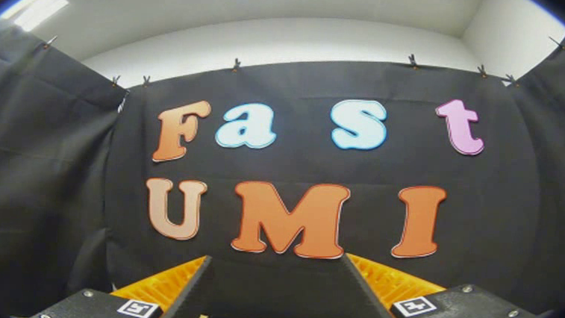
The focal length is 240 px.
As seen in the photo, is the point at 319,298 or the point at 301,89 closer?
the point at 319,298

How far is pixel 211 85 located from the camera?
1.049 m

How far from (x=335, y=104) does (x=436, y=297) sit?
88.1 centimetres

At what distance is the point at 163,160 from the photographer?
3.156 feet

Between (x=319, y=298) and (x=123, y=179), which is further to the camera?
(x=123, y=179)

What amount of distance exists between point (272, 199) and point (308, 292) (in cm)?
38.0

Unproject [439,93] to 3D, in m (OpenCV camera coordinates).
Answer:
(0.659, -0.327, 0.842)

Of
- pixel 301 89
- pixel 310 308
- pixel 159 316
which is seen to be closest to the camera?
pixel 159 316

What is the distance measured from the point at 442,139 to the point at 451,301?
0.907 m

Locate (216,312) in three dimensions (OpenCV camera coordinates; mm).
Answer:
(-241, 637, 701)

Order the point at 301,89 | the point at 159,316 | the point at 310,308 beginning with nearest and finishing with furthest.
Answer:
the point at 159,316 → the point at 310,308 → the point at 301,89

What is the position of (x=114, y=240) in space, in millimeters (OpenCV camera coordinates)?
(-801, 430, 900)

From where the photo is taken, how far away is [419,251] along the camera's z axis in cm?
66.7

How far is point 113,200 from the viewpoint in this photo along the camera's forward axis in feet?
3.152

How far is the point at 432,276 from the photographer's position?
0.624 metres

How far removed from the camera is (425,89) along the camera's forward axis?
85.7 cm

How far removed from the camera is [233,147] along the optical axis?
0.908m

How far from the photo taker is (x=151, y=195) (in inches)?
36.15

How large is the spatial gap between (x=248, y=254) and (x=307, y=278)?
8.65 inches

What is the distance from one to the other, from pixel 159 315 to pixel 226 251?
78.4cm

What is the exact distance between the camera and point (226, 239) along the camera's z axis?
0.792 m

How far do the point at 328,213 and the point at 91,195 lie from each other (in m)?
1.093
